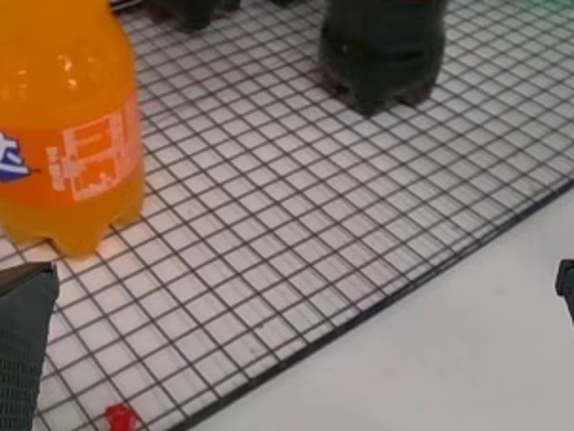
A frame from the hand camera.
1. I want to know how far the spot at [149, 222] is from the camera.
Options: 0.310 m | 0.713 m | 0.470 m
0.310 m
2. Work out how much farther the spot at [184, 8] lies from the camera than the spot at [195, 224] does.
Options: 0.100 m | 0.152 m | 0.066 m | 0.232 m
0.100 m
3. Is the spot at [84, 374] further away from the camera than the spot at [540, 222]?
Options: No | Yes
No
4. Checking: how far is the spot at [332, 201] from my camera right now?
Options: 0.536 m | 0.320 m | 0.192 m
0.320 m
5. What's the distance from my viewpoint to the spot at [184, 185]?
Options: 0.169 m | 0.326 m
0.326 m
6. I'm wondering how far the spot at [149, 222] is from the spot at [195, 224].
0.019 m
